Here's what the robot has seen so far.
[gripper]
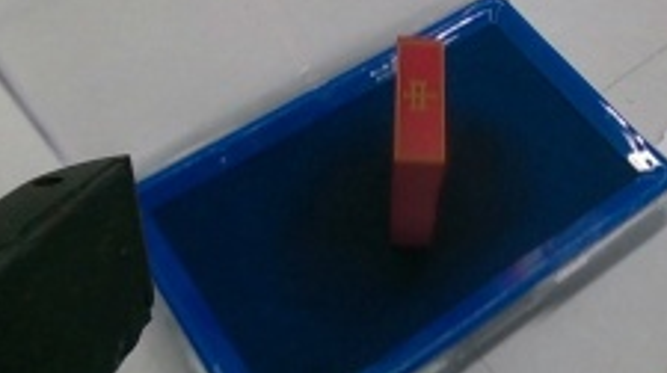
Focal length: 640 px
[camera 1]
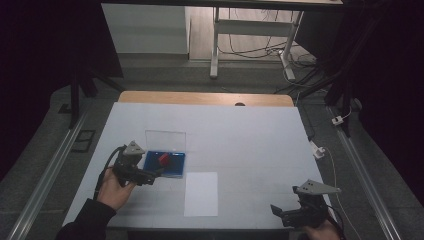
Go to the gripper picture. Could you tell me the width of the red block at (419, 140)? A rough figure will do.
11 mm
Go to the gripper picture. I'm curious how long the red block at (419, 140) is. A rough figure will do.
51 mm
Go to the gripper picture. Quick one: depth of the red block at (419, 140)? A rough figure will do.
129 mm
